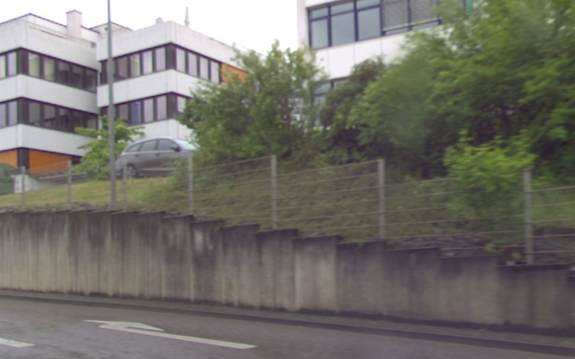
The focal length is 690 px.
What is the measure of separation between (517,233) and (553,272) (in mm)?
943

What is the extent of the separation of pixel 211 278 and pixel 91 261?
444cm

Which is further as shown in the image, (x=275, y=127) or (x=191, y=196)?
(x=275, y=127)

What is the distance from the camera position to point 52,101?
4850cm

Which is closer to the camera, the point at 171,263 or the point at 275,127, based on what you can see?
the point at 171,263

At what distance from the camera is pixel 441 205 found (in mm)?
11675

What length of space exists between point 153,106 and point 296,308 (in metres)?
37.0

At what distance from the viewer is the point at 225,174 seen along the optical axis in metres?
16.8

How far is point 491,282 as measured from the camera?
9107 millimetres

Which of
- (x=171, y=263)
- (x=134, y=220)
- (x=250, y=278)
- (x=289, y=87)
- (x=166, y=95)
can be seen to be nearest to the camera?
(x=250, y=278)

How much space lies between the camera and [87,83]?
52.6 meters

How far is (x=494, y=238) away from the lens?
992 centimetres

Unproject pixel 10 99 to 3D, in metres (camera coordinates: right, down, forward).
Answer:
(-17.83, -4.94, 47.06)

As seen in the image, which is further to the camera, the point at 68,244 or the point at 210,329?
the point at 68,244

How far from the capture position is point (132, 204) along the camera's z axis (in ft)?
53.3

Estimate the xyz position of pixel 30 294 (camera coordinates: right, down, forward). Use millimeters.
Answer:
(-6629, 2944, 18536)

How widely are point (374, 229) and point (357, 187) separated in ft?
6.40

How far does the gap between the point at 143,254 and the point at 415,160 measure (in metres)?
6.28

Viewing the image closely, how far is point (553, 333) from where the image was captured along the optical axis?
27.6 ft

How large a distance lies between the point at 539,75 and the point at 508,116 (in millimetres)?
1000

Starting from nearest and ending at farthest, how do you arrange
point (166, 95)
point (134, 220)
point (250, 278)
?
point (250, 278) < point (134, 220) < point (166, 95)

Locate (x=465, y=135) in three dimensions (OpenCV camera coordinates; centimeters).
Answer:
(310, -75, 1188)

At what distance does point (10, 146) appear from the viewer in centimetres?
4664
